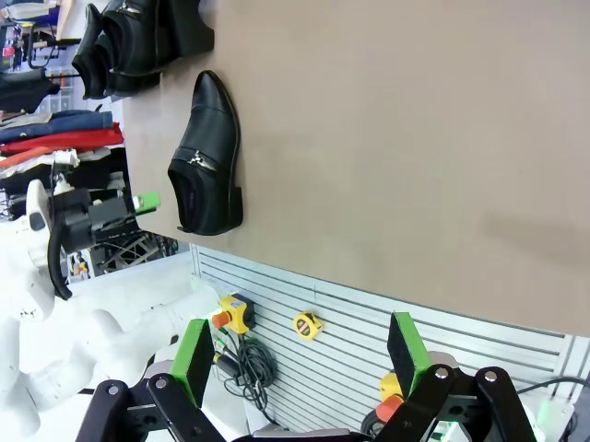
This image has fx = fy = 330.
### Before the grasp: does the lone shoe fit within a 7 cm grip aperture?
no

### Compute the depth of the lone shoe in camera coordinates. Use centimetres. Round it.
49

